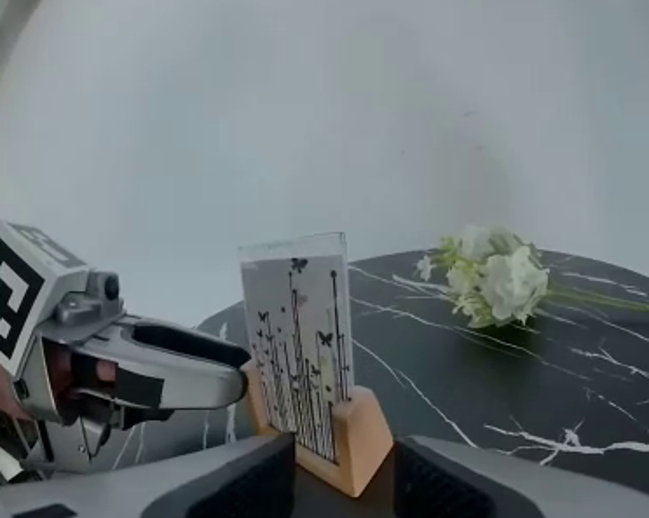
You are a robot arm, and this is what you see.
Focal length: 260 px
Compare the depth of the point at (314, 395) and the point at (452, 215). Which is farther?
Farther: the point at (452, 215)
How far back from the lens is the point at (267, 227)?
Maybe 68.6 centimetres.
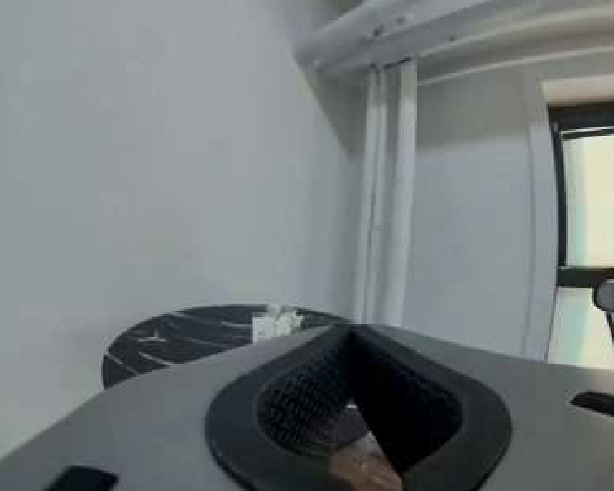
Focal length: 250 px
Compare the depth of the point at (240, 324) and the point at (447, 133). Which is farther?
Farther: the point at (447, 133)
How far back from the lens is the point at (439, 316)?
Maybe 105.9 centimetres.
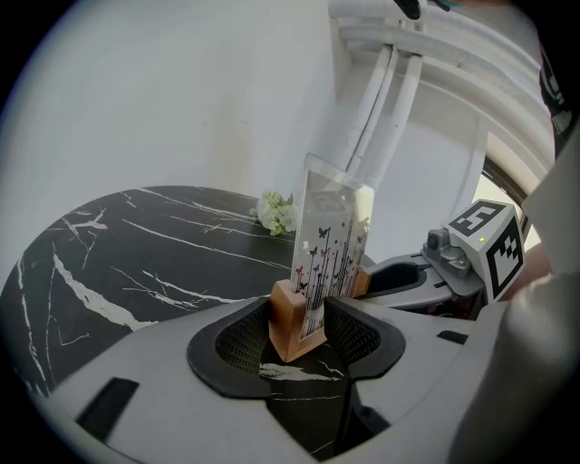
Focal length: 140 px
Compare the depth of the point at (389, 265) and the point at (383, 149). Which is farther?
Farther: the point at (383, 149)
How far back from the lens is the point at (193, 217)?
Maybe 24.9 centimetres.
